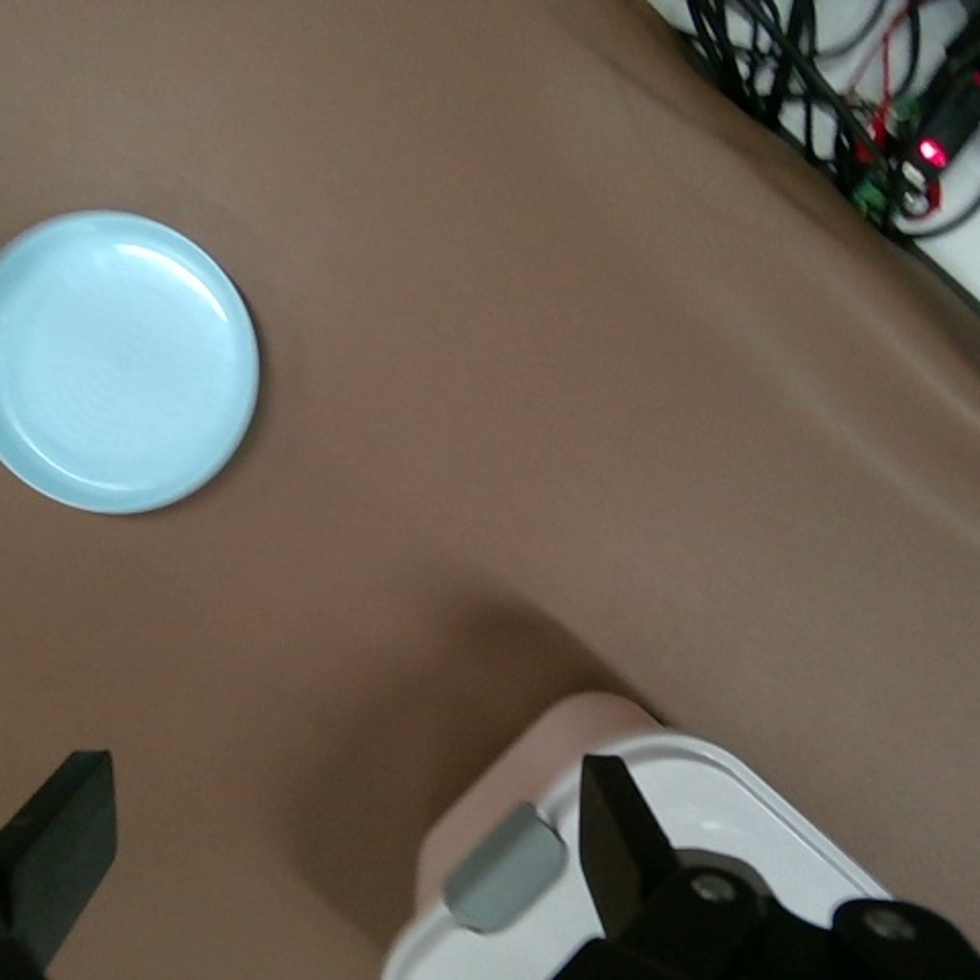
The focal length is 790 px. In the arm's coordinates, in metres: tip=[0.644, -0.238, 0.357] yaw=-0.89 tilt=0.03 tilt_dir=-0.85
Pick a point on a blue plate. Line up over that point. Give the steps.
Blue plate: at (107, 337)
Where the gripper would land: (367, 545)
Error right in the picture: about -0.162 m
Error up in the picture: about 0.139 m
Picture right, in the arm's axes = (cos(yaw), sin(yaw)) = (cos(-0.89), sin(-0.89)) = (0.629, -0.777)
Picture up, in the arm's axes = (-sin(yaw), cos(yaw)) = (0.777, 0.629)
Move = error right * picture right + error up * picture up = -0.162 * (0.629, -0.777) + 0.139 * (0.777, 0.629) = (0.006, 0.213) m
Target = tip + move = (0.644, -0.238) + (0.006, 0.213) = (0.650, -0.025) m
Length of the move = sqrt(0.006^2 + 0.213^2) = 0.213 m
Already lined up (within 0.02 m)? 0.213 >= 0.02, so no
